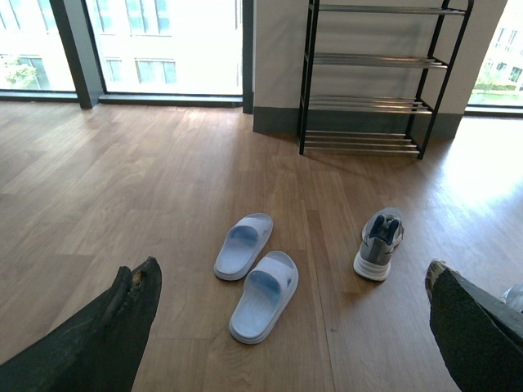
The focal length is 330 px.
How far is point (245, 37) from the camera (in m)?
1.51
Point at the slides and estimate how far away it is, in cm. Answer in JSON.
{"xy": [265, 294], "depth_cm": 67.3}
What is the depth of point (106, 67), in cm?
196.3
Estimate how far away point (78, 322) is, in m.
0.07
